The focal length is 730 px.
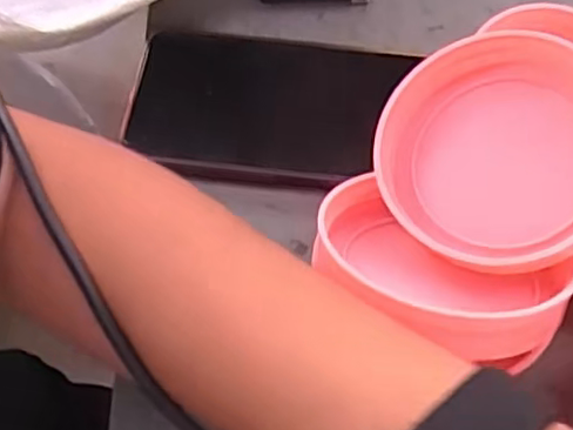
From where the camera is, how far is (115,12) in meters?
0.373

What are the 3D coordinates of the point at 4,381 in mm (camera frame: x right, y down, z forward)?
(-153, 89, 413)

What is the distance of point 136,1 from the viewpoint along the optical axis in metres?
0.369

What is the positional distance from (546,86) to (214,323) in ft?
0.555

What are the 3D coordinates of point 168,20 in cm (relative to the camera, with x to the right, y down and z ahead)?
(-6.2, -10.3, 37.9)

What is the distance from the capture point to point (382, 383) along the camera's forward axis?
199mm

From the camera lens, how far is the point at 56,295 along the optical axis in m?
0.271

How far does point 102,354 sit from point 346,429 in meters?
0.118

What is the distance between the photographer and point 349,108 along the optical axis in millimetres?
437

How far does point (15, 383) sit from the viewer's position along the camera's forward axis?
0.417 m

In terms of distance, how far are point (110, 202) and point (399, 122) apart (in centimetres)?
12.6

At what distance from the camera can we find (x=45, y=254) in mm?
265

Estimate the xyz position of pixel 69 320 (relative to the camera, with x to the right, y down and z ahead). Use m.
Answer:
(-0.079, 0.038, 0.275)

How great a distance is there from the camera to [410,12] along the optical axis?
1.291 ft

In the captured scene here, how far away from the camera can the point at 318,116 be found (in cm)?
44.9
